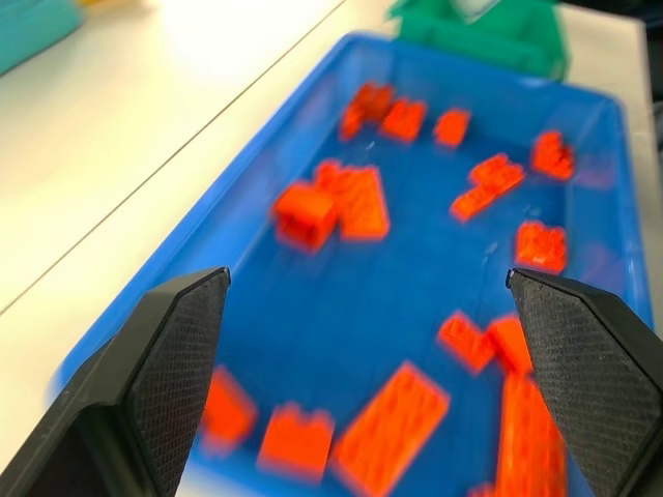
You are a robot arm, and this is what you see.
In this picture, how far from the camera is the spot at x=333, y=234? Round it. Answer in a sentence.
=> From the lens, the spot at x=333, y=234 is about 28 cm away.
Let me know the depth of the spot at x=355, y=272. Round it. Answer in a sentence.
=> The distance between the lens and the spot at x=355, y=272 is 27 cm.
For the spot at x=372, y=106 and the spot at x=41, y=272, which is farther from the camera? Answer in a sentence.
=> From the camera's viewpoint, the farther of the spot at x=372, y=106 and the spot at x=41, y=272 is the spot at x=372, y=106.
